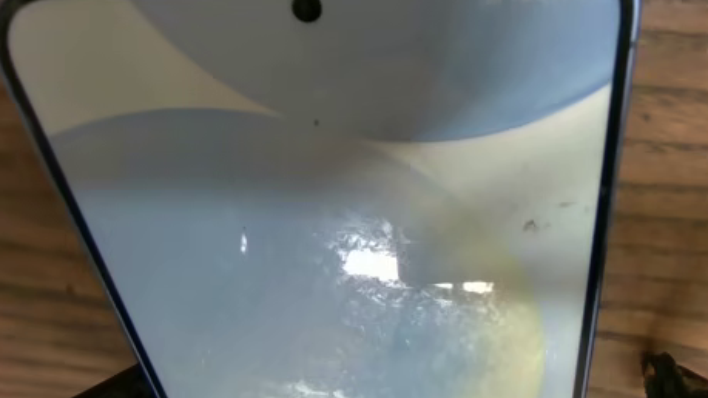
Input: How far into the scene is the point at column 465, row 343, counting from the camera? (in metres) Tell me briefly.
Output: Roughly 0.083 m.
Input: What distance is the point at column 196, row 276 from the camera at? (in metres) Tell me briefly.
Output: About 0.081 m.
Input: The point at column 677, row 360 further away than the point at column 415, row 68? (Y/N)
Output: Y
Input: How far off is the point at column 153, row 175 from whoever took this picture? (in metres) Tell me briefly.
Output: 0.074 m, roughly.
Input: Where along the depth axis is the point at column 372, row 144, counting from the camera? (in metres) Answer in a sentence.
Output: I'd say 0.068 m.
